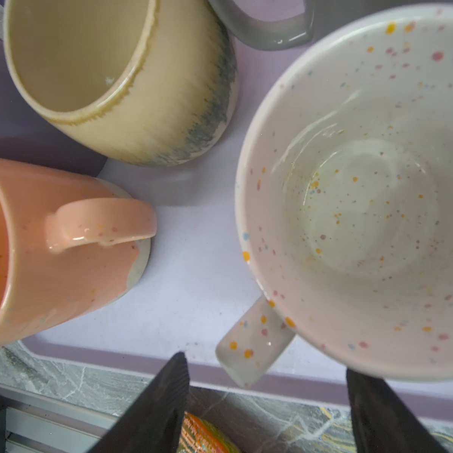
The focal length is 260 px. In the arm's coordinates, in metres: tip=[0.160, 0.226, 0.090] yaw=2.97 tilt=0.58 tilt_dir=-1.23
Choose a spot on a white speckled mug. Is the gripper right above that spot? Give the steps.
White speckled mug: pixel (430, 186)
Spot straight below the gripper: (262, 366)
Error right in the picture ~ 0.071 m
Error up in the picture ~ 0.067 m
Picture right, in the arm's axes = (cos(yaw), sin(yaw)) = (cos(2.97), sin(2.97)) = (-0.985, 0.171)
Picture up, in the arm's axes = (-sin(yaw), cos(yaw)) = (-0.171, -0.985)
Move = error right * picture right + error up * picture up = 0.071 * (-0.985, 0.171) + 0.067 * (-0.171, -0.985) = (-0.081, -0.054) m
Target = tip + move = (0.160, 0.226) + (-0.081, -0.054) = (0.079, 0.172) m
Distance to move = sqrt((-0.081)**2 + (-0.054)**2) = 0.097 m
Lined up (within 0.02 m)? 0.097 >= 0.02, so no
